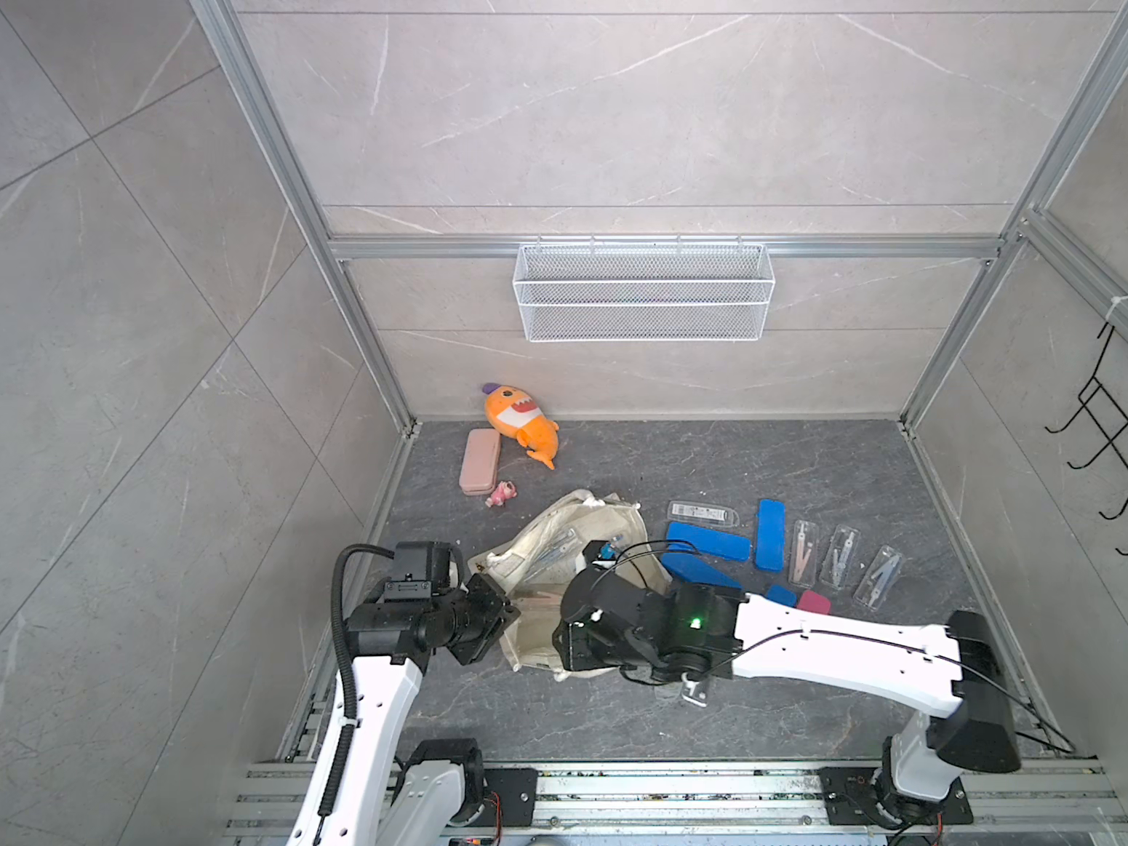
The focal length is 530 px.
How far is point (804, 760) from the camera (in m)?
0.794
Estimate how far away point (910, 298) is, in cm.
103.8
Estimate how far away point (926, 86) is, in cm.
76.4
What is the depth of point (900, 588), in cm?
96.7
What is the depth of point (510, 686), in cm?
85.6
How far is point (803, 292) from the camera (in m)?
1.024
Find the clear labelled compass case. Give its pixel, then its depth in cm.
(711, 514), 103.9 cm
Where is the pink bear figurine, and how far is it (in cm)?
(504, 491), 107.3 cm
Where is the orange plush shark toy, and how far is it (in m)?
(513, 413), 1.126 m
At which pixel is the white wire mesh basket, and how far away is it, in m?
(637, 298), 0.901 m
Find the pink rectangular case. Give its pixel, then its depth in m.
(480, 460), 1.126 m
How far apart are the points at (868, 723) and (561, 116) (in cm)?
103.4
